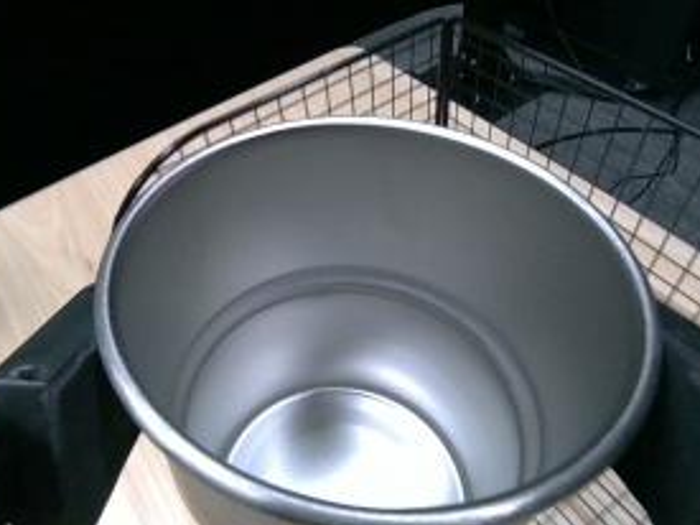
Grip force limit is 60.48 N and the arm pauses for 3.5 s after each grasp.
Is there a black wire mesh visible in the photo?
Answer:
Yes, there is.
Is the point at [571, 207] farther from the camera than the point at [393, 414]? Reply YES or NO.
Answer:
NO
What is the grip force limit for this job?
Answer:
60.48 N
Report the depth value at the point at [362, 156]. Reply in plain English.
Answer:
About 9.7 centimetres from the camera.
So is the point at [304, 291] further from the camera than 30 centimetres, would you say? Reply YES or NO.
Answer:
NO
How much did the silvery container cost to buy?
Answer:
The photo can't tell.
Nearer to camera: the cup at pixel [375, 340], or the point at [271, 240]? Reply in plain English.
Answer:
The point at [271, 240] is closest.
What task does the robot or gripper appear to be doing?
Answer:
It seems to be grasping or handling a round metal container.
